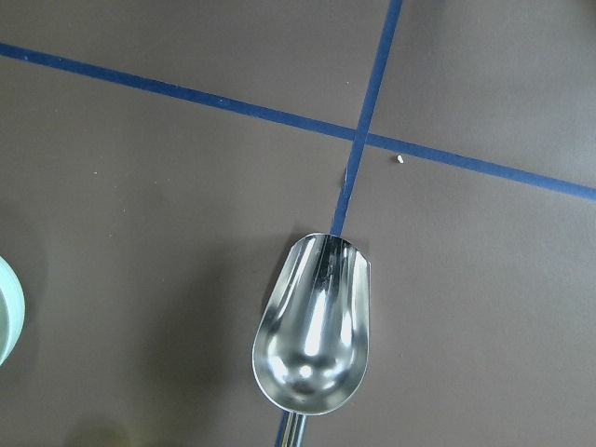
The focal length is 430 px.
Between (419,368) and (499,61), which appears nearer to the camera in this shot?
(499,61)

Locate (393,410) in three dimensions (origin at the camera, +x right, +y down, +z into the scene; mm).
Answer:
(89, 178, 407)

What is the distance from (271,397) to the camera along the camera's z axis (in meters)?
0.367

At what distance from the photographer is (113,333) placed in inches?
15.40

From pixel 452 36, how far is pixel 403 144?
0.097 m

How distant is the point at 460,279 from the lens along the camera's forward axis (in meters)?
0.390

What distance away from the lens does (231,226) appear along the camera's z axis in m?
0.380

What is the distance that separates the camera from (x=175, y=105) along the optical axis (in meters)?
0.364

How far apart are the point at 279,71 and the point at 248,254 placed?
160 mm

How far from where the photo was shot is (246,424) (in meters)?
0.405

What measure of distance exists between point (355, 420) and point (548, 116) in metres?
0.324

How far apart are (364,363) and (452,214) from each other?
152mm

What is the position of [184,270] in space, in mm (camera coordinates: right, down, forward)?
(-102, 43, 385)

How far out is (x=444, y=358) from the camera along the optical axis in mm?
400

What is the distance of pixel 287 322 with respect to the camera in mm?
369

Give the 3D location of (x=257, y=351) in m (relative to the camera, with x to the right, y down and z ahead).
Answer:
(-0.036, 0.111, 0.367)

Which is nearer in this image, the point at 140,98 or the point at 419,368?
the point at 140,98

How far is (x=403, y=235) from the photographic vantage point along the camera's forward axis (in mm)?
384

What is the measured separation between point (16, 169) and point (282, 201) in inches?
9.10

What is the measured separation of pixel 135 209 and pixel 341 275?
0.188 m
